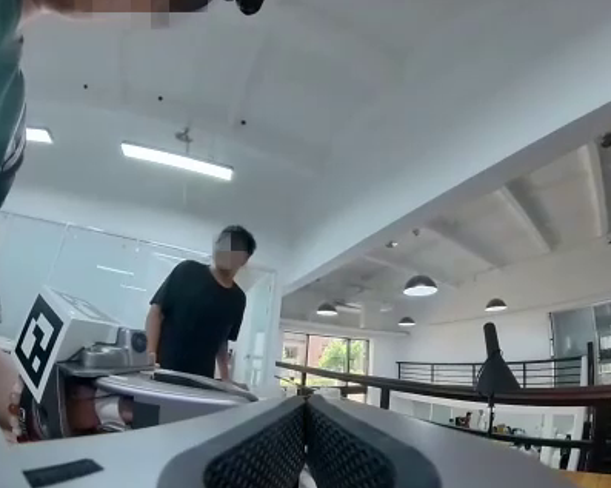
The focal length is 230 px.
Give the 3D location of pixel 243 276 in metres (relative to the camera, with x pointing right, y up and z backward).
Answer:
(-0.965, -0.492, -3.530)

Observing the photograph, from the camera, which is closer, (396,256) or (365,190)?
(365,190)

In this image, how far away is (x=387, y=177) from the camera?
6.450 feet

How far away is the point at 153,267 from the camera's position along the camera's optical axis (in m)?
2.912

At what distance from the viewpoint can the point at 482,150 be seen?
1170 mm

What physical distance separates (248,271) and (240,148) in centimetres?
178.0

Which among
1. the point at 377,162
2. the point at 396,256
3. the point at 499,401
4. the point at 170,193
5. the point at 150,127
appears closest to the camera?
the point at 499,401

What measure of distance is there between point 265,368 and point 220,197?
270.6 cm

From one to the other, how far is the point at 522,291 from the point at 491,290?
834 millimetres

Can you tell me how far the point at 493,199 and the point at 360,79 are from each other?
118.34 inches

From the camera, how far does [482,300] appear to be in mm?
5296

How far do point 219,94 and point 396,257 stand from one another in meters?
4.498

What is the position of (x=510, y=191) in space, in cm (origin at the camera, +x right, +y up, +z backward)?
(328.0, 96.6, -304.1)

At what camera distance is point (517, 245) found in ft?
14.324

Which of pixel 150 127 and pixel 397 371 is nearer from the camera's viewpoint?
pixel 150 127

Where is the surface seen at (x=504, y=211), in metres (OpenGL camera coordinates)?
(3.684, 0.731, -3.578)

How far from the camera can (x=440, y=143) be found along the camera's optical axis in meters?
1.491

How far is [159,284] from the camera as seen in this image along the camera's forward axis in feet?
9.439

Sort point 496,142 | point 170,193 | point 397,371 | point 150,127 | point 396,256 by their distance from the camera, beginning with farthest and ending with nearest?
point 397,371
point 396,256
point 170,193
point 150,127
point 496,142

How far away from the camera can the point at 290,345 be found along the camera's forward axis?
18.956ft

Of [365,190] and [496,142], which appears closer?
[496,142]

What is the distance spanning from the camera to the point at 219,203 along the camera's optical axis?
3.565m

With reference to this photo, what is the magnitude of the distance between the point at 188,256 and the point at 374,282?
4971 millimetres
